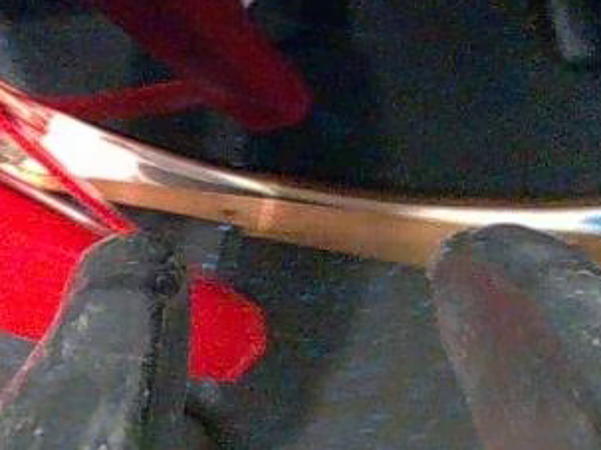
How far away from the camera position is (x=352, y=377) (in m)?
0.634

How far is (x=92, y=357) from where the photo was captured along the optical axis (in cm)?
6.5

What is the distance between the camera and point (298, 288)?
2.175 feet

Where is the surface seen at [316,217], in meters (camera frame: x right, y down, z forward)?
(0.011, -0.006, 0.641)

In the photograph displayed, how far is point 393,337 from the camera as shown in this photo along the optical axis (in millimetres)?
635

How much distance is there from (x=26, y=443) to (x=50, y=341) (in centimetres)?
1.1

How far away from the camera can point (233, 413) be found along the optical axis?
645mm

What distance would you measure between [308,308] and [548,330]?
23.02 inches

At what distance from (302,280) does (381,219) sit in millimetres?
86

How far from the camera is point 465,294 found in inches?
3.73

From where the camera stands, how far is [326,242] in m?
0.651

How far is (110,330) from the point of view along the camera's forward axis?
68 mm

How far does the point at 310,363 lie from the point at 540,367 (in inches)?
22.77

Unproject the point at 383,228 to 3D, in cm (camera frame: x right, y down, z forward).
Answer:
(6.2, 0.3, 62.9)

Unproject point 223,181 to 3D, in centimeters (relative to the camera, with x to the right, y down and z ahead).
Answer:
(-6.4, -3.6, 65.9)

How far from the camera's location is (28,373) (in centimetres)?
6.5
